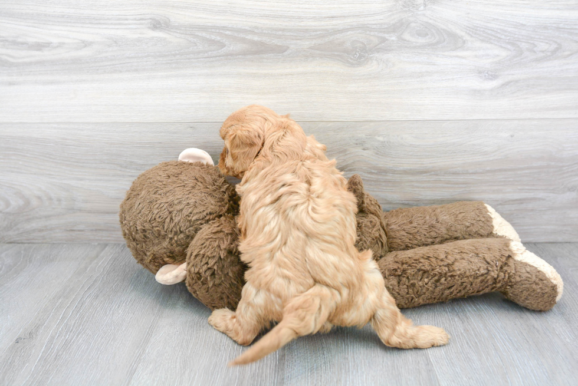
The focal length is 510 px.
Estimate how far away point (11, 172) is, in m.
0.88
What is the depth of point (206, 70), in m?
0.79
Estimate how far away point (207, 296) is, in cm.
69.5
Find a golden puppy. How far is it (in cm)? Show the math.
Pixel: (301, 243)
Edges: (242, 109), (336, 325)
Span in pixels = sqrt((336 - 242)**2 + (325 - 109)**2) = 236 px
Real span ~ 29.1 cm
Depth = focal length * real span / span in pixels = 510 * 29.1 / 236 = 62.9 cm
